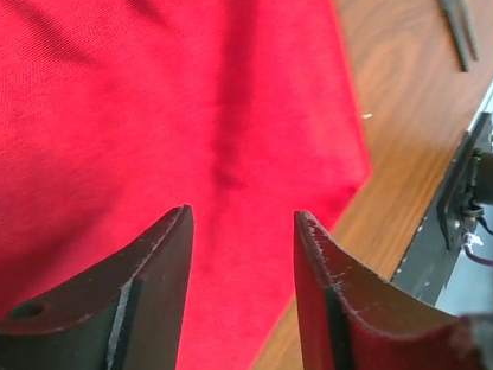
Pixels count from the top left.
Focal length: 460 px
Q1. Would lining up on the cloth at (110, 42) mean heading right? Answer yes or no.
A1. no

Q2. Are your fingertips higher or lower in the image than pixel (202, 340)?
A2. higher

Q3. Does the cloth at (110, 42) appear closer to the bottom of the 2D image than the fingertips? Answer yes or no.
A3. no

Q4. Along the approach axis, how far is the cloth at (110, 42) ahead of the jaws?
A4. 5.5 cm

